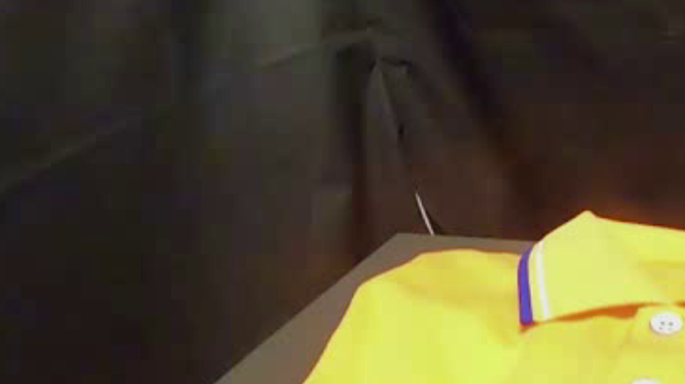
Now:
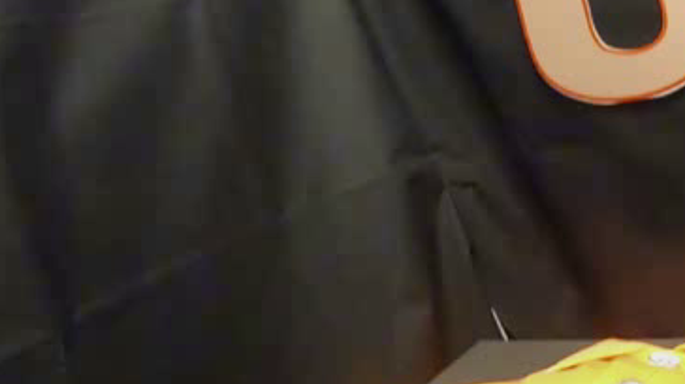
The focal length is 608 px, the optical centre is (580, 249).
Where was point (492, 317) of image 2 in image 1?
[416, 205]
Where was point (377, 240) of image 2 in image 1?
[298, 121]
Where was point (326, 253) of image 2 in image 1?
[242, 133]
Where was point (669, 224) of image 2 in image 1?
[608, 123]
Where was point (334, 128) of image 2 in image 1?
[264, 2]
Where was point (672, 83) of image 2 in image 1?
out of view
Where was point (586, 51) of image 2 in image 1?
out of view
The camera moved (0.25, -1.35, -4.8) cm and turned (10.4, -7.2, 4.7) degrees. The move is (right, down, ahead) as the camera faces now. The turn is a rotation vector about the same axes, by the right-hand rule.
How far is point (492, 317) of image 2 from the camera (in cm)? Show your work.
Same point in image 1: (416, 205)
Lens distortion: too large to triangulate
Depth ≈ 101.2 cm
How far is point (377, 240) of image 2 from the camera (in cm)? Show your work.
Same point in image 1: (298, 121)
Lens distortion: too large to triangulate
Depth ≈ 83.6 cm
